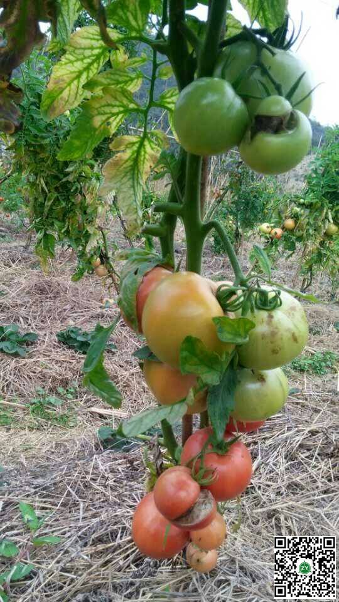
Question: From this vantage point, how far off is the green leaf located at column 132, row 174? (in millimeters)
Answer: 632

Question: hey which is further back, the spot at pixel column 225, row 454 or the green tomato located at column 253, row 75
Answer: spot at pixel column 225, row 454

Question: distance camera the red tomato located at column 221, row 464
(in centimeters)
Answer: 55.7

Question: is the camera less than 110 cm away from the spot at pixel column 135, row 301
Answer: Yes.

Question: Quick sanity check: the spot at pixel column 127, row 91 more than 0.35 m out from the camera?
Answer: Yes.

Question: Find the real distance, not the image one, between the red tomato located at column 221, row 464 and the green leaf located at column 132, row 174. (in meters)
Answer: 0.287

